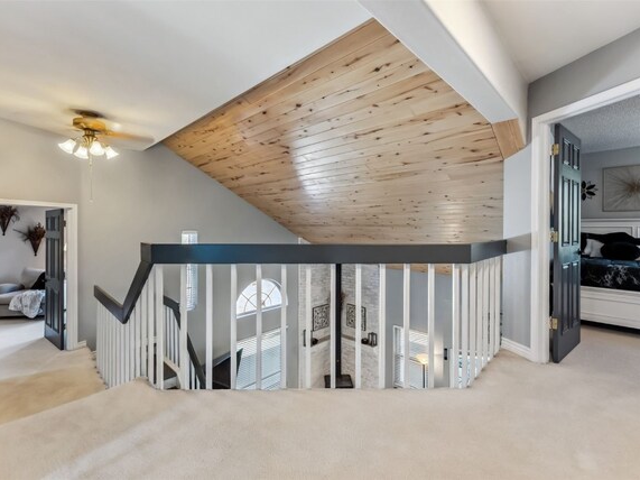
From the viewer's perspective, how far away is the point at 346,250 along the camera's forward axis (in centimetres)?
187

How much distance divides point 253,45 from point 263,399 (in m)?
2.14

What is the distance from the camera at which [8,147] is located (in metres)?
3.43

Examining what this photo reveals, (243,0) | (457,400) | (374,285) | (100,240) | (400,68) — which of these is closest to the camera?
(243,0)

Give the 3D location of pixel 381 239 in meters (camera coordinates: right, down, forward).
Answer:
(1.03, -0.01, 5.26)

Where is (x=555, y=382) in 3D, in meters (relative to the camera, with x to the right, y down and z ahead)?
(1.59, 0.97, 2.13)

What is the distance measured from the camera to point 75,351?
394 centimetres

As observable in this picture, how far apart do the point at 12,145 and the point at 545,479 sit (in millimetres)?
5211

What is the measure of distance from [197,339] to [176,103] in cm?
387

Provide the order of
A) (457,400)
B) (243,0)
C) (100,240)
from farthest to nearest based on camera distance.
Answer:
(100,240) > (457,400) > (243,0)

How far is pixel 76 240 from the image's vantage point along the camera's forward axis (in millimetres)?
3964

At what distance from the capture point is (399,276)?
6074 millimetres

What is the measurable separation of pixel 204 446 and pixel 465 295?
170cm

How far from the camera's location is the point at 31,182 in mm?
3602

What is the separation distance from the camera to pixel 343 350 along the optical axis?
7221mm

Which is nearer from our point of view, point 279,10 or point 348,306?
point 279,10

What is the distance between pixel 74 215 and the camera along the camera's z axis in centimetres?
392

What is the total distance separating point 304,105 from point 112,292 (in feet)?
11.8

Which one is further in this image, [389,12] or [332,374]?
[332,374]

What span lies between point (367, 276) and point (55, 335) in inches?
205

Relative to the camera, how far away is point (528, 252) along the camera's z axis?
2508mm

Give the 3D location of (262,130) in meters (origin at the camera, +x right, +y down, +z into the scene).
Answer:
(-0.63, -1.21, 3.50)

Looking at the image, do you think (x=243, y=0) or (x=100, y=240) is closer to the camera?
(x=243, y=0)
